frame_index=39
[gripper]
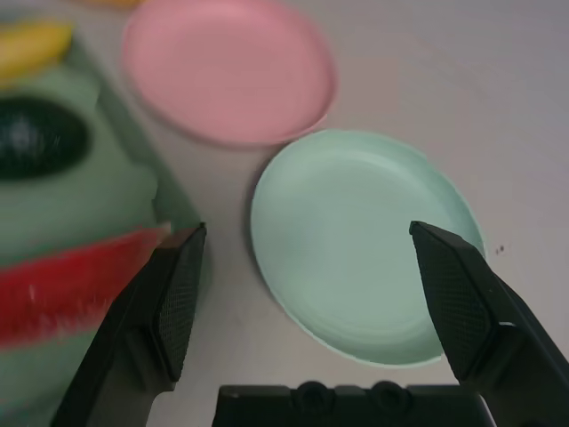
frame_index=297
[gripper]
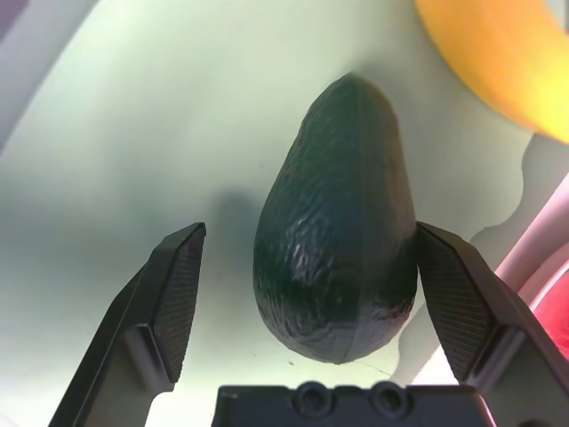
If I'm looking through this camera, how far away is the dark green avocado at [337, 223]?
Looks like 91 mm.
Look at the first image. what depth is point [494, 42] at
I'd say 443 mm.
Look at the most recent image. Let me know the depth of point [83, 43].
129 mm.
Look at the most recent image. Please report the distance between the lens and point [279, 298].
About 99 mm from the camera.
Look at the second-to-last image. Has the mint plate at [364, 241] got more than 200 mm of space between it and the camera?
yes
